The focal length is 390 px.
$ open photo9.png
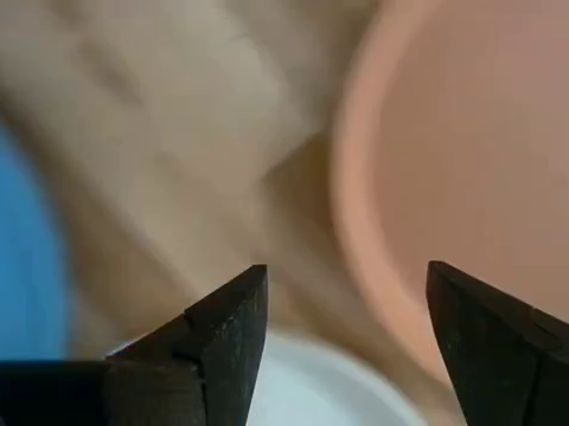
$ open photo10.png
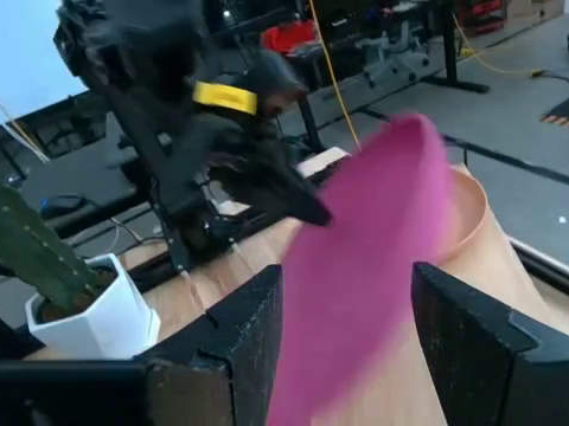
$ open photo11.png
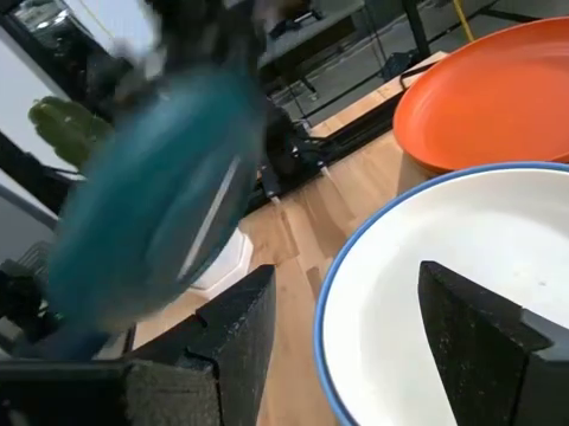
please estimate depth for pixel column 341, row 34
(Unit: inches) around 38.1 in
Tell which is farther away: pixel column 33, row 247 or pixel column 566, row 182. pixel column 33, row 247
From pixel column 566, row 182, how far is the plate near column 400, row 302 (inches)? around 4.9 in
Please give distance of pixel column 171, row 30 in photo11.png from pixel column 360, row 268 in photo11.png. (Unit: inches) around 8.8 in
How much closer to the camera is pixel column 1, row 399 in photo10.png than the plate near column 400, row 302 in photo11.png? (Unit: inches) 8.3 in
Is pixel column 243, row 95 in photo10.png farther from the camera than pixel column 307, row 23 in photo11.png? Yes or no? no
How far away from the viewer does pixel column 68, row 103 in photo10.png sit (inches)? around 123.5 in
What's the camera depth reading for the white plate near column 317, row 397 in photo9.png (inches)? around 6.4 in
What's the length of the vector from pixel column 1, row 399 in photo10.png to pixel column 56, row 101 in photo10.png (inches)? around 141.3 in
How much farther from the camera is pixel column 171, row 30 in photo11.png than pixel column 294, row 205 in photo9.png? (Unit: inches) 5.4 in
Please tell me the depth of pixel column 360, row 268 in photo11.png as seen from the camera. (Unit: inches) around 10.4 in
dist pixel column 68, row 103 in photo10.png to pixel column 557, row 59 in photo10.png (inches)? around 157.1 in
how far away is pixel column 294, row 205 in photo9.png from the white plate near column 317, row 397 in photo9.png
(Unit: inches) around 3.3 in
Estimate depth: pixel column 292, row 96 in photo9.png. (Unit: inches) around 5.6 in
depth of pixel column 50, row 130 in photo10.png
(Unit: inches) around 124.7 in
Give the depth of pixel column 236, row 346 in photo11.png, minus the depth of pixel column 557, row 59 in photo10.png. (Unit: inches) -115.5 in
